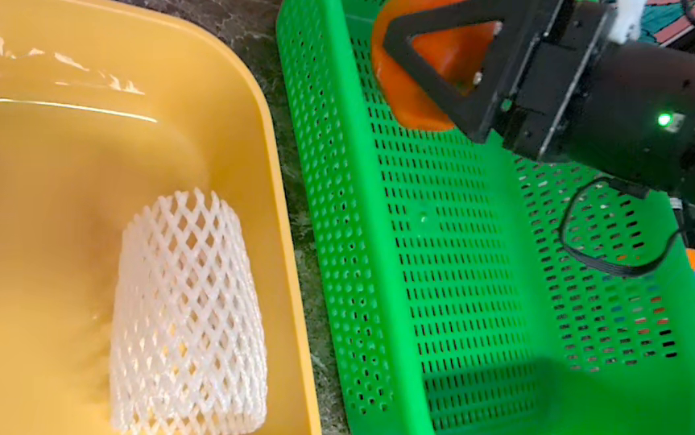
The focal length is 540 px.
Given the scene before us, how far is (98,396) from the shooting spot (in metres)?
0.237

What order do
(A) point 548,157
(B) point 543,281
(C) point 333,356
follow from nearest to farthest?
(A) point 548,157 → (C) point 333,356 → (B) point 543,281

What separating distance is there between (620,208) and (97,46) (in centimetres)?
35.9

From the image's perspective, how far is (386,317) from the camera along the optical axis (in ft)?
0.780

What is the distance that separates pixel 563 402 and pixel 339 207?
240 millimetres

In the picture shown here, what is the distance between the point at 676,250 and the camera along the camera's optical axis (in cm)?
39.8

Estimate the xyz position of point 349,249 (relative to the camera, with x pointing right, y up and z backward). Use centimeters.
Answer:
(-0.1, -1.7, -29.4)

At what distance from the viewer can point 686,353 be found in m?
0.382

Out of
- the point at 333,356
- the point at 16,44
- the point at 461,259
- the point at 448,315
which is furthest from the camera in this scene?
the point at 461,259

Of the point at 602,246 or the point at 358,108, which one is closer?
the point at 358,108

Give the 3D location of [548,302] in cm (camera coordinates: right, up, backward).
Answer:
(15.2, -6.5, -44.5)

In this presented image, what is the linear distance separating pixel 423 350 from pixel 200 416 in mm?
184

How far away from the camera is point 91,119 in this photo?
0.287 metres

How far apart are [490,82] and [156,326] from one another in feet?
0.613

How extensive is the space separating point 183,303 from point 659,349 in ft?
1.086

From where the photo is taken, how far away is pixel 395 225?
39.3 centimetres

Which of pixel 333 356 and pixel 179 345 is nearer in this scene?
pixel 179 345

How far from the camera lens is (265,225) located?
0.267 m

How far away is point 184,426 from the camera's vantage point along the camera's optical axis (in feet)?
0.707

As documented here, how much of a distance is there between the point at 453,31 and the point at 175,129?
0.157m

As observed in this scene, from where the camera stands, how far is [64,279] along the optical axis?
24.9 cm

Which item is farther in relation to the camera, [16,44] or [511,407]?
[511,407]

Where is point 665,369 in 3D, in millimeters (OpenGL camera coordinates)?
(208, -98, -387)
